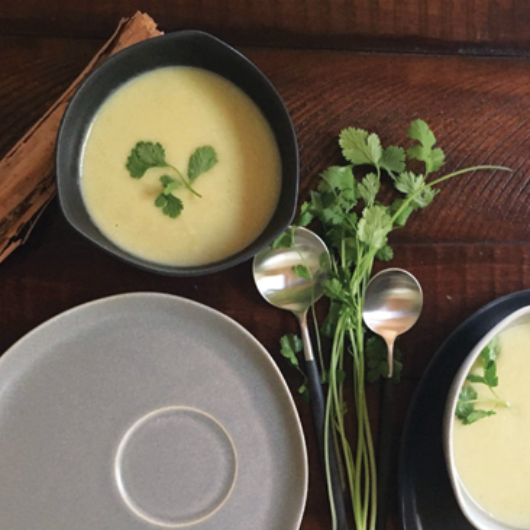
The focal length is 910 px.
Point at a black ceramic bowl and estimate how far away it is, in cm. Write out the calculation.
Position in the image: (149, 61)
Edges: (57, 139), (291, 131)
Size in pixels = √((291 − 57)² + (139 − 131)²) = 234 px
Real size ≈ 13.2 cm
Distance = focal length × real size ÷ size in pixels = 910 × 13.2 ÷ 234 = 51.3 cm
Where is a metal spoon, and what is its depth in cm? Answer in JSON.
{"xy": [299, 301], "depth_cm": 54.8}
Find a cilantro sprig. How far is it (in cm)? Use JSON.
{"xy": [346, 281], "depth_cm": 54.2}
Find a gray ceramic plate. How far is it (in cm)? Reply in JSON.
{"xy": [128, 471], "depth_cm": 53.7}
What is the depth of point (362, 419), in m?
0.548
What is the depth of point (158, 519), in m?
0.537
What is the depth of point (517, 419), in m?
0.527
